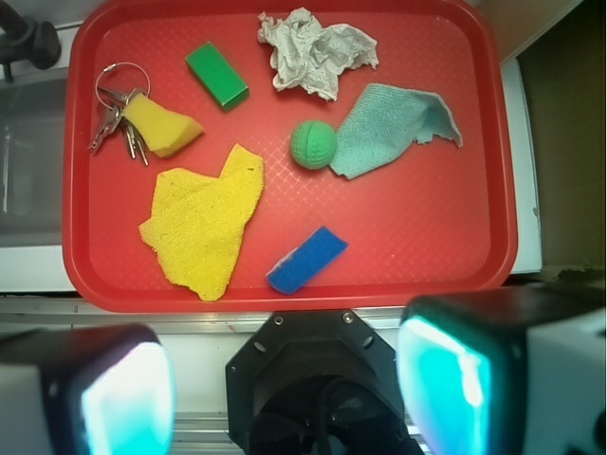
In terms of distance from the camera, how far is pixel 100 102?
11.39 inches

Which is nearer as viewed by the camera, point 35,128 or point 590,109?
point 590,109

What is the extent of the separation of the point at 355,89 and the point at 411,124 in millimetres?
69

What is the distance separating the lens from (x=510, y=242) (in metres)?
0.280

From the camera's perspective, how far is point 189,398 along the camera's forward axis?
27.8 cm

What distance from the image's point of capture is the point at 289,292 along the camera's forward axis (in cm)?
27.0

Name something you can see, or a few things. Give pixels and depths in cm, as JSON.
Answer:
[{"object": "ball", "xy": [313, 144], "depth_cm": 25.3}, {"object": "yellow sponge", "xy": [162, 126], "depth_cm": 26.3}, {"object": "tray", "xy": [427, 246], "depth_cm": 28.9}, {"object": "blue sponge", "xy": [305, 259], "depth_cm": 27.0}, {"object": "yellow cloth", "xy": [201, 221], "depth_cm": 27.1}, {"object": "green block", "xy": [216, 75], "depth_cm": 28.0}]

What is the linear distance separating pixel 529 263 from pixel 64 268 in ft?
1.485

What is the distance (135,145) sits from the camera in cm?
28.7

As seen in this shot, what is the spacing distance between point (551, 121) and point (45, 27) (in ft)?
1.651

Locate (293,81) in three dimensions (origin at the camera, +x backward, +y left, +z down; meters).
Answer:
(-0.271, -0.005, -0.132)

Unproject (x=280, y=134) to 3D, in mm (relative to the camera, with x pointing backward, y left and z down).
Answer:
(-291, 7, -91)

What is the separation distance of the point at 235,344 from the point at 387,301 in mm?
141

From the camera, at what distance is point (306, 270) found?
269 millimetres

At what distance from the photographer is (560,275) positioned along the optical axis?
0.927 feet

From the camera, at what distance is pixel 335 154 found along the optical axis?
27.9 cm
